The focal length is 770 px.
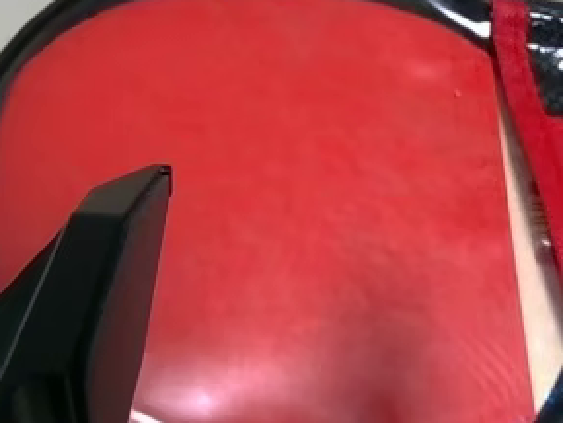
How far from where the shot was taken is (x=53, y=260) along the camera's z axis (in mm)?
95

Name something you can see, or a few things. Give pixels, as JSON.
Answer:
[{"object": "case", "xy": [285, 246]}, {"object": "ping-pong paddle", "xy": [526, 254]}]

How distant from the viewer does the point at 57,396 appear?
0.268 feet

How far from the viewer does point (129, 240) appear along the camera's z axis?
103 millimetres

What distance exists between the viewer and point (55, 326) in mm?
86
